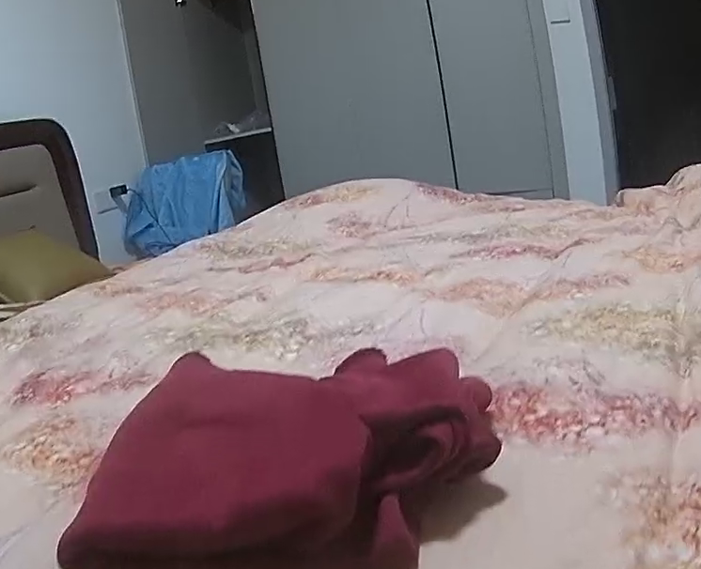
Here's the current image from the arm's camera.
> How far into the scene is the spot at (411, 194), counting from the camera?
1.876 meters, roughly.
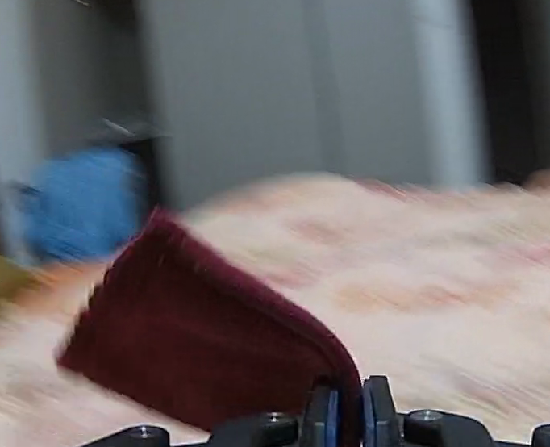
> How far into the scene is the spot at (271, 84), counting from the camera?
2.807 meters, roughly.
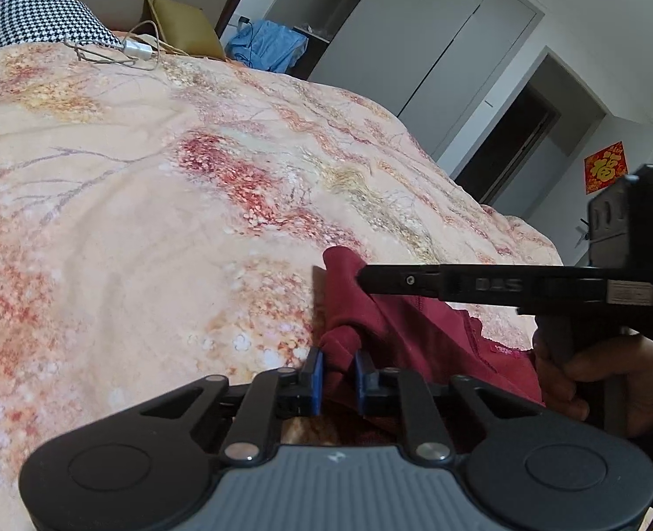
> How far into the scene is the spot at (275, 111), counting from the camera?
0.615 meters, roughly.
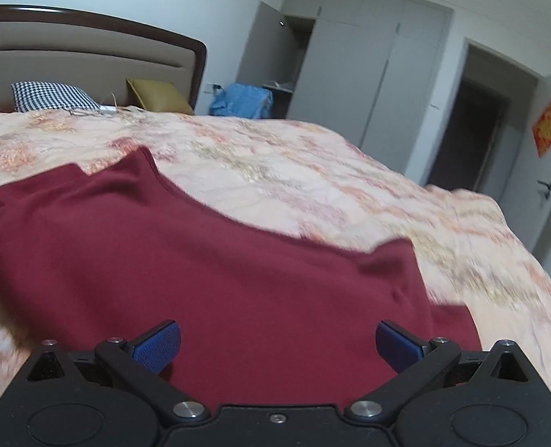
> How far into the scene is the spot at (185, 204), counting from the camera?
0.366 meters, roughly.
